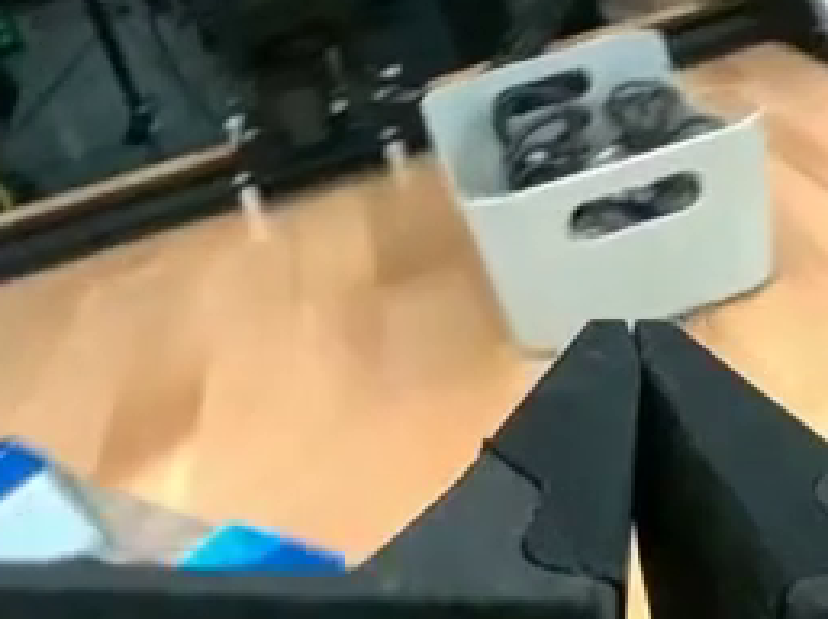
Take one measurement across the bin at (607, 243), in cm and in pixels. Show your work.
Real size ≈ 12.8 cm
Edges: (468, 225), (764, 138)
Size in pixels = √((764 − 468)² + (225 − 138)²) = 309 px
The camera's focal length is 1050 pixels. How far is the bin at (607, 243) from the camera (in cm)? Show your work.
Depth = focal length × real size ÷ size in pixels = 1050 × 12.8 ÷ 309 = 43.5 cm
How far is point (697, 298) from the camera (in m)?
0.454
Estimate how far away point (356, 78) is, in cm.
77.5
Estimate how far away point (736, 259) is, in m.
0.451
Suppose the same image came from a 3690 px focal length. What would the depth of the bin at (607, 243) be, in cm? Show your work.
Depth = focal length × real size ÷ size in pixels = 3690 × 12.8 ÷ 309 = 152.9 cm
